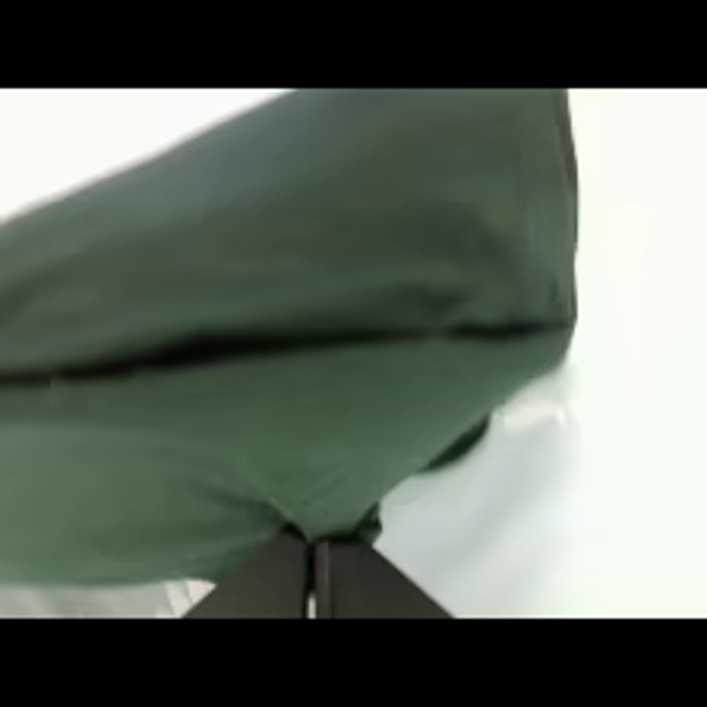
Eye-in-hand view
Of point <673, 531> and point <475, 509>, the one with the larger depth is point <475, 509>.
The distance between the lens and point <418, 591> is 0.144 m.
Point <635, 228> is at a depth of 0.294 m.
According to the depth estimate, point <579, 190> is 0.307 m from the camera.
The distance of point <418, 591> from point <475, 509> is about 0.193 m.
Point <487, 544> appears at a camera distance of 0.324 m.
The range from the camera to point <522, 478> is 0.316 m.
